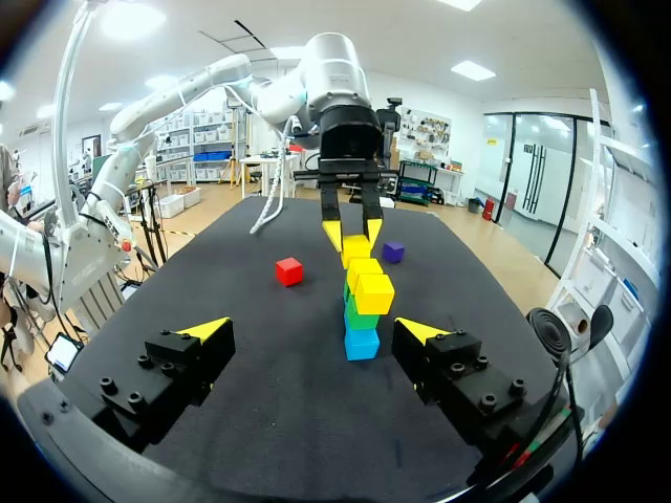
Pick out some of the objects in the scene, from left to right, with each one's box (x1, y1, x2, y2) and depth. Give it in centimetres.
white storage bin: [159, 194, 185, 218]; 246.4 cm
white storage bin: [183, 188, 201, 209]; 291.8 cm
red cube: [276, 258, 303, 287]; 32.3 cm
green cube: [345, 294, 380, 330]; 21.6 cm
blue cube: [345, 315, 380, 362]; 20.8 cm
purple cube: [383, 242, 405, 263]; 40.5 cm
glass door: [475, 114, 513, 216]; 321.5 cm
red fire extinguisher: [482, 197, 495, 221]; 355.0 cm

